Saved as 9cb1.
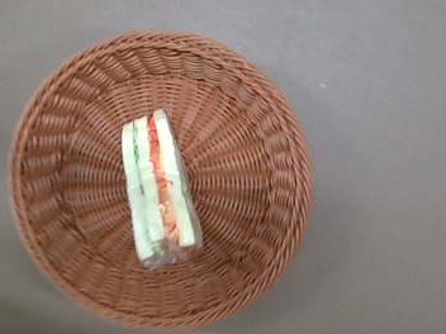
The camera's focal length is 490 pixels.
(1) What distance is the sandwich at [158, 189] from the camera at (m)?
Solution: Around 0.43 m.
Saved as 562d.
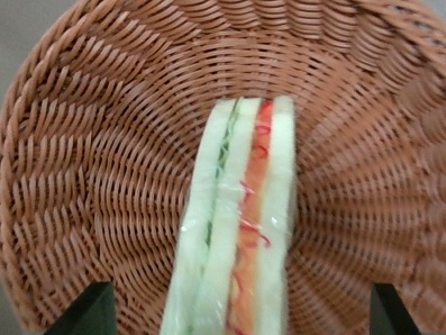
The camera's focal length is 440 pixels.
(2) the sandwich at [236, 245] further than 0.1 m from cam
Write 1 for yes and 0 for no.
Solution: 1
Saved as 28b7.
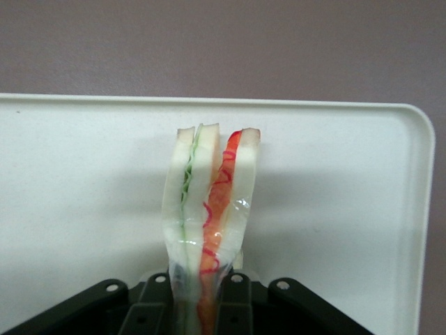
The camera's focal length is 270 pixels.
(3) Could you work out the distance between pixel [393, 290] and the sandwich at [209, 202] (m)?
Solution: Around 0.22 m.
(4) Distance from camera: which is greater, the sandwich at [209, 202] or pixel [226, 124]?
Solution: Pixel [226, 124].
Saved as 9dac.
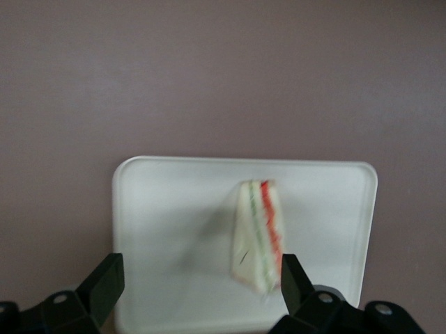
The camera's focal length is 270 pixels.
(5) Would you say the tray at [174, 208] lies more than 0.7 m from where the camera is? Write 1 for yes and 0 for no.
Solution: 0
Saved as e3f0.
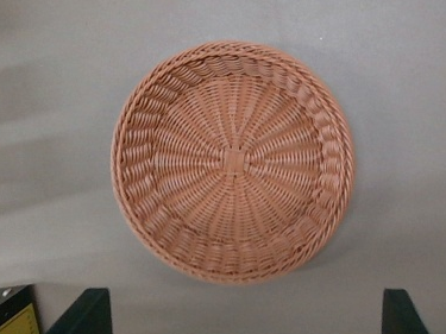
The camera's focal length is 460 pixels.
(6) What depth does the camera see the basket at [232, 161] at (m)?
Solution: Around 0.60 m.
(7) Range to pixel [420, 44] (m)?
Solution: Around 0.55 m.
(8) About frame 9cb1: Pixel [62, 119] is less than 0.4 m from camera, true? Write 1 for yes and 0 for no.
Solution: 0
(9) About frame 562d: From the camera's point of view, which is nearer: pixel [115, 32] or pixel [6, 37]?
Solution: Pixel [115, 32].
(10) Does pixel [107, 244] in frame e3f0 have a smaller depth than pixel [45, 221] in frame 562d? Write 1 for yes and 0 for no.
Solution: 0
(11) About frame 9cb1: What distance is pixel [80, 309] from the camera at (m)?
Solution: Around 0.55 m.
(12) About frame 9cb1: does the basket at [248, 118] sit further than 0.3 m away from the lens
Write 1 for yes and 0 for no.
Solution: 1
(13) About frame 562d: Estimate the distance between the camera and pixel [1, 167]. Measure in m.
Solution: Around 0.26 m.
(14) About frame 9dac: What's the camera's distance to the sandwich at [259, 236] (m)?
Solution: Around 0.36 m.
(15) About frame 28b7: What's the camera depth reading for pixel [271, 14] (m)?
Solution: Around 0.21 m.
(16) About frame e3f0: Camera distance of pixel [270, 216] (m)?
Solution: Around 0.60 m.
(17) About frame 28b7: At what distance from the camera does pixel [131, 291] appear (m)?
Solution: Around 0.12 m.
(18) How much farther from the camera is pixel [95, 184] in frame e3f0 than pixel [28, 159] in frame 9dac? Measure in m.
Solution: 0.32 m.
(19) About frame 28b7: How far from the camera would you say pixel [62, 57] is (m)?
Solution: Around 0.19 m.
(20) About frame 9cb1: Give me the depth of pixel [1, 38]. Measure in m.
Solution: Around 0.51 m.
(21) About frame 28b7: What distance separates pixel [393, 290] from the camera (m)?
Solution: Around 0.25 m.
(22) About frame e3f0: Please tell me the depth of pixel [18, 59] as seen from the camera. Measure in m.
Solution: Around 0.64 m.
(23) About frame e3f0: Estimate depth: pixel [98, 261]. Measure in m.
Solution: Around 0.66 m.
